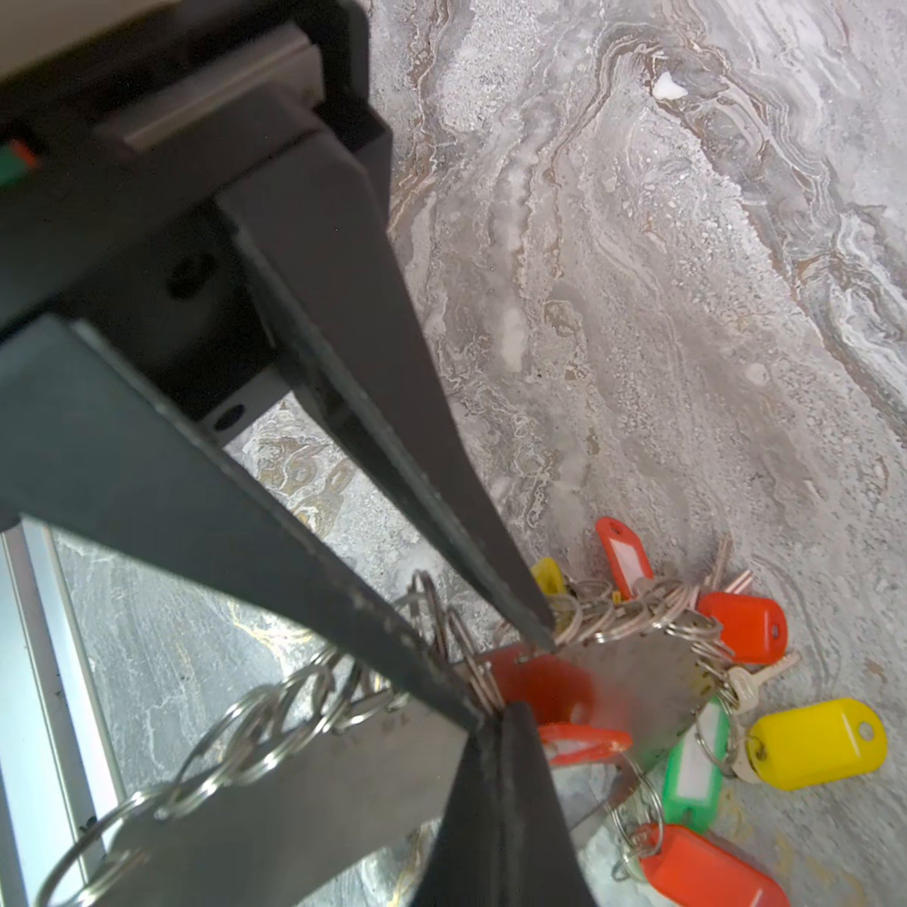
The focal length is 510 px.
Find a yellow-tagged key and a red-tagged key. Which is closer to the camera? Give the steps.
Yellow-tagged key: pixel (815, 744), depth: about 17.4 cm
Red-tagged key: pixel (619, 540), depth: about 20.5 cm
Depths: 17.4 < 20.5
Closer: yellow-tagged key
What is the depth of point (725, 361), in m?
0.238
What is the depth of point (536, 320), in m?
0.253
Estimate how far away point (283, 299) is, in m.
0.069
